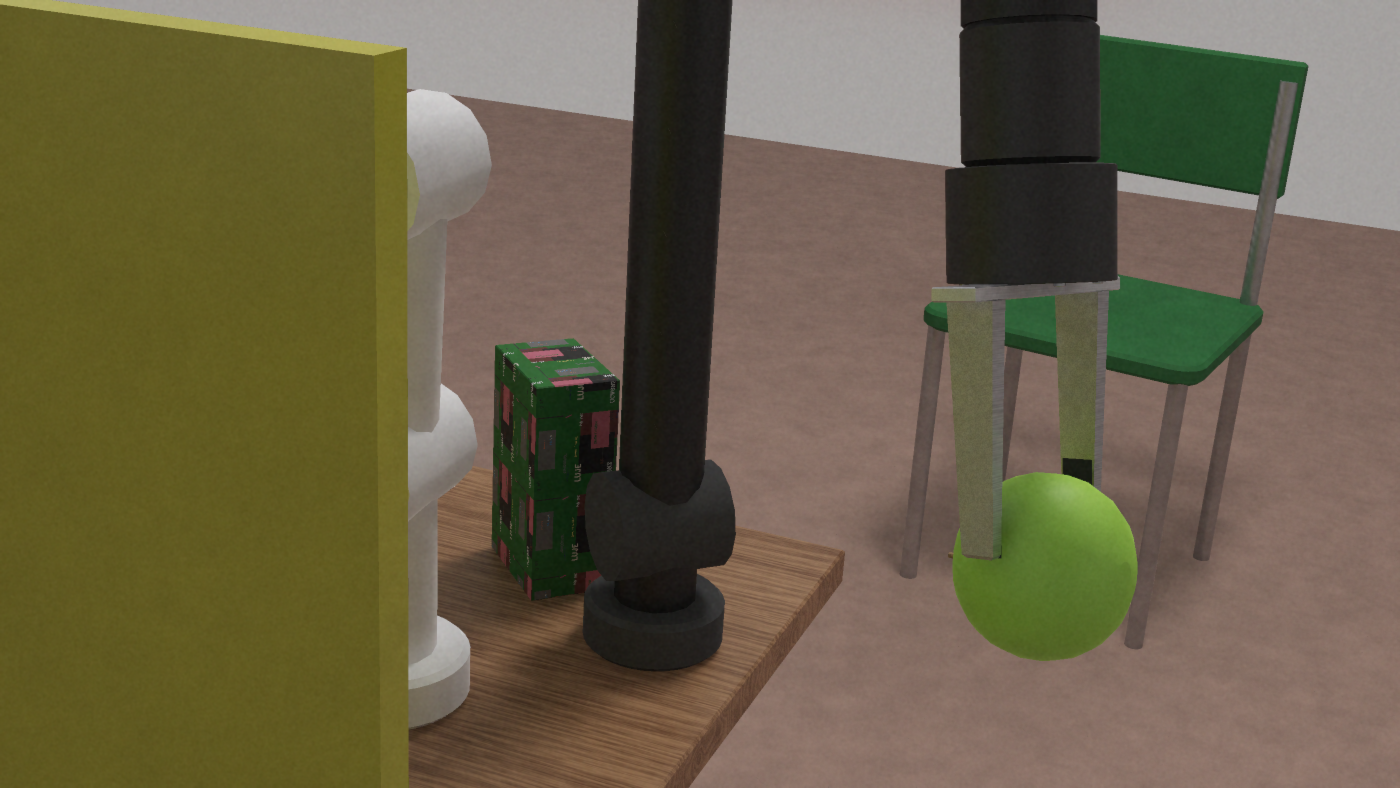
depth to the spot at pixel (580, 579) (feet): 4
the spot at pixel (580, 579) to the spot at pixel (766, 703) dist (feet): 4
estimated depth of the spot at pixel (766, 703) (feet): 8
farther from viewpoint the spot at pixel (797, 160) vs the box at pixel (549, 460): spot at pixel (797, 160)
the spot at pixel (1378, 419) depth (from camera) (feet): 12
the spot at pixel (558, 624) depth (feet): 4
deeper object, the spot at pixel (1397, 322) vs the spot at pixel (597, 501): spot at pixel (1397, 322)
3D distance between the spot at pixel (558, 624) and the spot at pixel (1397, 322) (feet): 12
